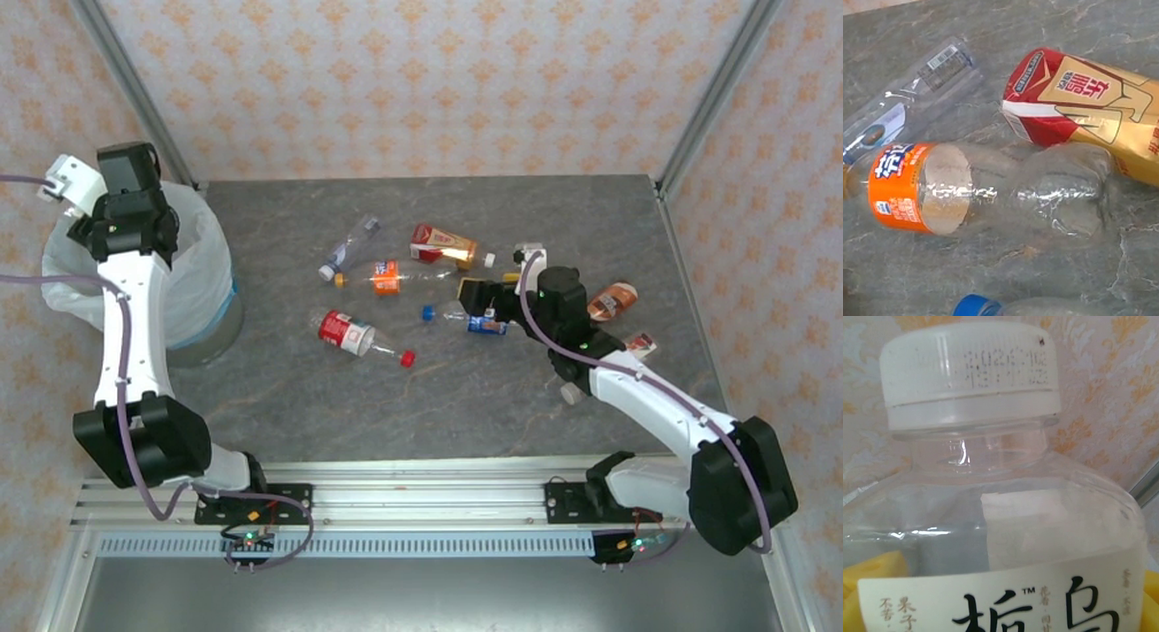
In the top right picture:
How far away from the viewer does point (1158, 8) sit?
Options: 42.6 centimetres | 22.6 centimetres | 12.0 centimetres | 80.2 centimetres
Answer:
42.6 centimetres
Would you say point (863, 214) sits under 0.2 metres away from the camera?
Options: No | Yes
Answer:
No
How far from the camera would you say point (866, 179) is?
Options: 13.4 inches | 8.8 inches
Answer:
13.4 inches
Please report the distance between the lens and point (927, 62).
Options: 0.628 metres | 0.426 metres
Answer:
0.426 metres
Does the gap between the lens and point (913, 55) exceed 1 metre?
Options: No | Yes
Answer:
No
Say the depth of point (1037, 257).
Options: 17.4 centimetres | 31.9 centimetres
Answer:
31.9 centimetres
